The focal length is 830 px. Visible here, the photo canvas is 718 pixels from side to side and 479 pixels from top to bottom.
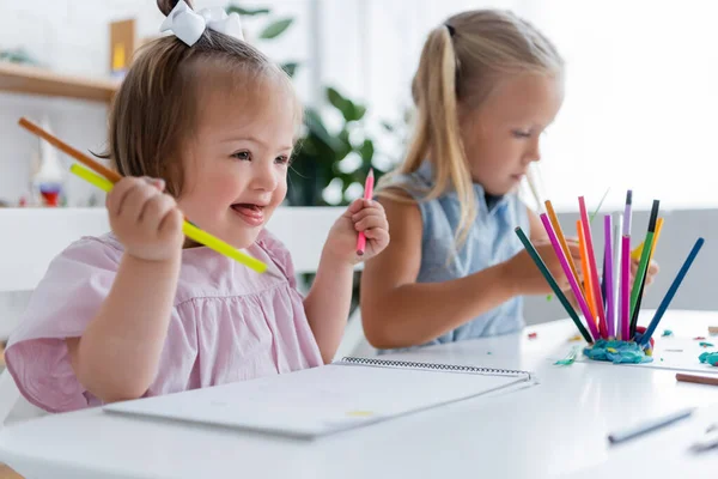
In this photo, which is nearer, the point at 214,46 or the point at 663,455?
the point at 663,455

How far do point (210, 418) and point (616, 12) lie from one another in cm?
203

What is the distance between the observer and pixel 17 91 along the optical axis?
2.42 m

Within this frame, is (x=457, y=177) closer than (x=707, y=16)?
Yes

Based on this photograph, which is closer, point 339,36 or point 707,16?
point 707,16

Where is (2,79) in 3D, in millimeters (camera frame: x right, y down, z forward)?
(-965, -433, 2254)

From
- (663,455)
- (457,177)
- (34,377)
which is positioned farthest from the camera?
(457,177)

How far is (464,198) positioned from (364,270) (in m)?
0.18

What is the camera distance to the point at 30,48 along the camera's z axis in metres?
2.46

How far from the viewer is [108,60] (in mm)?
2656

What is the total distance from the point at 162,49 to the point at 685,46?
5.50 feet

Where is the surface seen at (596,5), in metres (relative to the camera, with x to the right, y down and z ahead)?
(0.64, -0.64, 2.26)

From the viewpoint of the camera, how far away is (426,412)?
505 mm

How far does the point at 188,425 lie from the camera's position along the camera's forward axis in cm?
47

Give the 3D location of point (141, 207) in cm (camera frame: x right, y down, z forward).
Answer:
(-13, -2, 51)

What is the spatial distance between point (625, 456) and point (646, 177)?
73.0 inches

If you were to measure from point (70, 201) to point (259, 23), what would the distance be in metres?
1.05

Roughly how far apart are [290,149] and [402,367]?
0.82 feet

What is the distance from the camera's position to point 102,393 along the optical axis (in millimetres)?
615

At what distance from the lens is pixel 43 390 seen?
0.67m

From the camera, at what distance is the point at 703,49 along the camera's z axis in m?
2.05

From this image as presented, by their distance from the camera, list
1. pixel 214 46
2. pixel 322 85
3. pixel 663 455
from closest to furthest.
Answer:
pixel 663 455
pixel 214 46
pixel 322 85

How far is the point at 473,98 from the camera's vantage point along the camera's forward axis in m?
1.25
